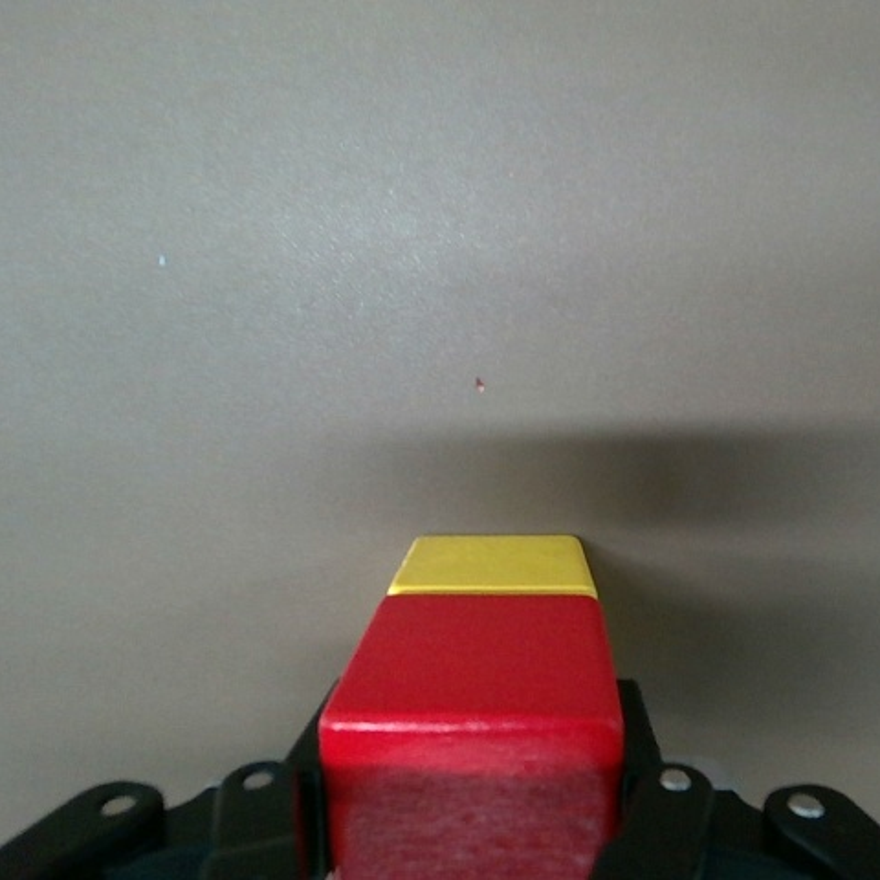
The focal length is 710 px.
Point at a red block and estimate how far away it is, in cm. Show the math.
Pixel: (473, 715)
Opposite edges: (321, 737), (622, 737)
Apparent size = 622 − 321 = 301 px
True size ≈ 5.0 cm
Distance = focal length × true size / apparent size = 710 × 5.0 / 301 = 11.8 cm
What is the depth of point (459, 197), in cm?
20.1
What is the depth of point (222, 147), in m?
0.196
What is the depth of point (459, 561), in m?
0.190
